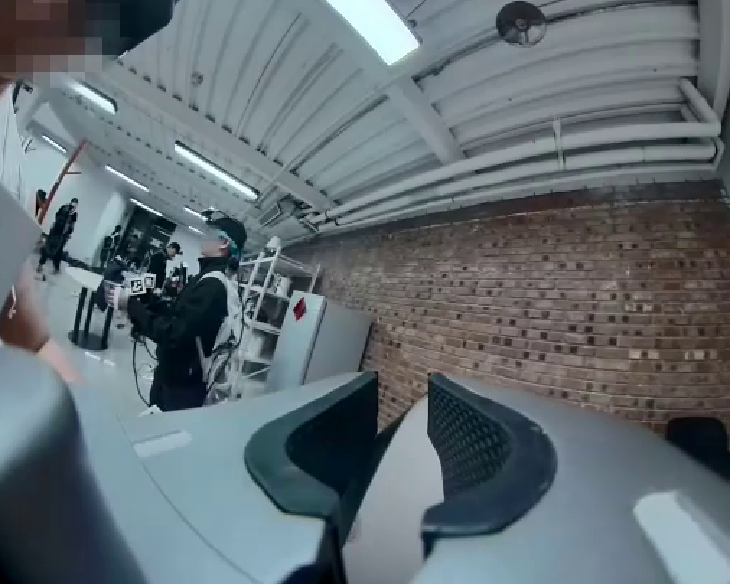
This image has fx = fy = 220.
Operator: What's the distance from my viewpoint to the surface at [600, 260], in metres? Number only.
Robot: 0.80
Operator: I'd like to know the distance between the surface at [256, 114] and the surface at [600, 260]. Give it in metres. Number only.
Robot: 3.07
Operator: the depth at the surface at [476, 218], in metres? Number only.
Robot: 1.52
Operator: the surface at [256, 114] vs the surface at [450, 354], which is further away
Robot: surface at [256, 114]
